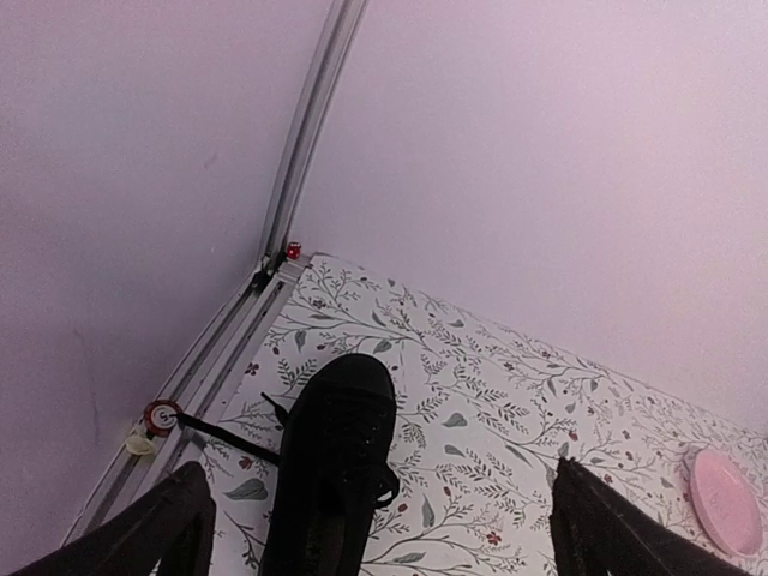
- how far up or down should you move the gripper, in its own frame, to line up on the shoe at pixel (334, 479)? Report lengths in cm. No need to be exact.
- You'd move 14 centimetres down.
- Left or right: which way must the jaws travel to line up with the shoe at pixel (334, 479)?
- Pretty sure it's left.
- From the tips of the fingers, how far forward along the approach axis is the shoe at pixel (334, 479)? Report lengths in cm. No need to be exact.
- Around 10 centimetres forward.
